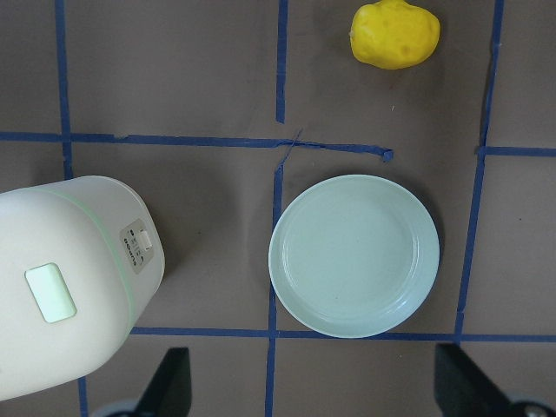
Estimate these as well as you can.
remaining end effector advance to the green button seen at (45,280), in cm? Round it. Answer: roughly 14cm
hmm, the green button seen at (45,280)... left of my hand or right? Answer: left
